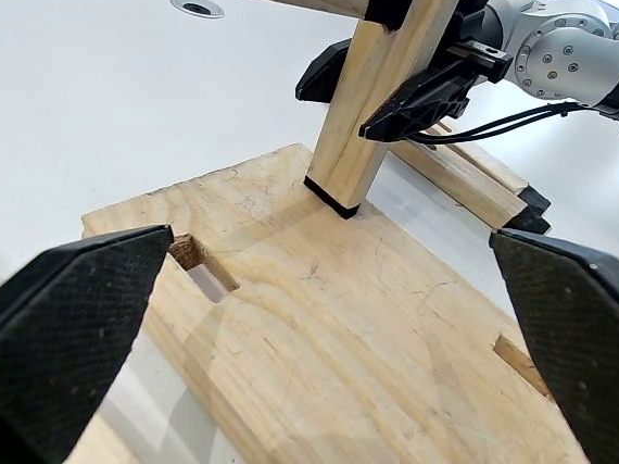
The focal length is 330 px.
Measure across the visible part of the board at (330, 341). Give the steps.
Real span: about 14.0 cm
Edge pixels: (219, 426), (439, 260)
Apparent span = sqrt((439 - 219)^2 + (426 - 260)^2) = 276 px
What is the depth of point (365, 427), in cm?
12.3
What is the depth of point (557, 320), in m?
0.07
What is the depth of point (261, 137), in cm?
26.2
